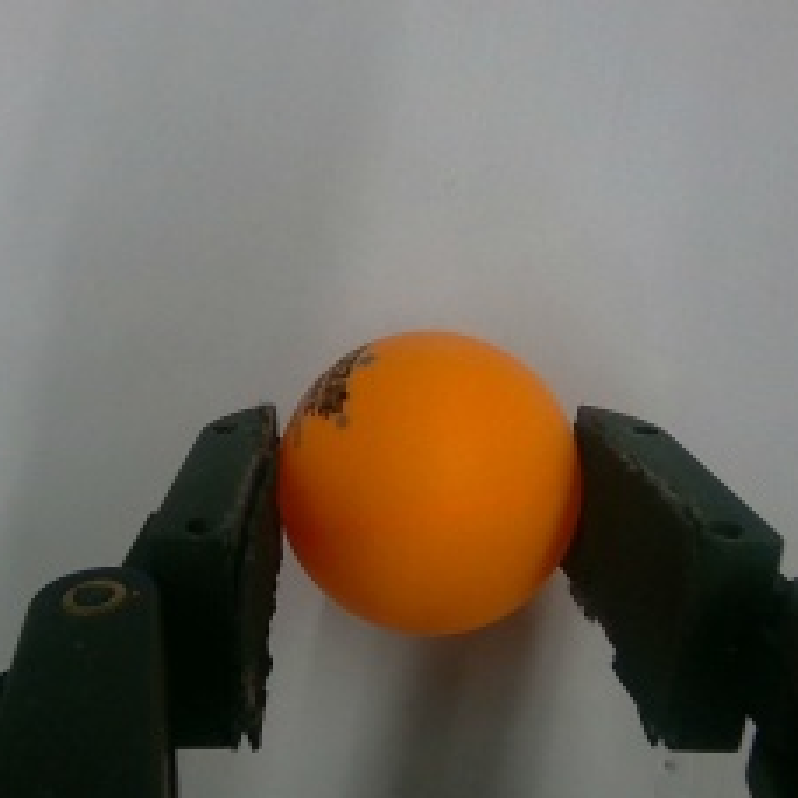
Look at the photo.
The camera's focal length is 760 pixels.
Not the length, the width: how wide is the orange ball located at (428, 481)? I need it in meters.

0.034m.

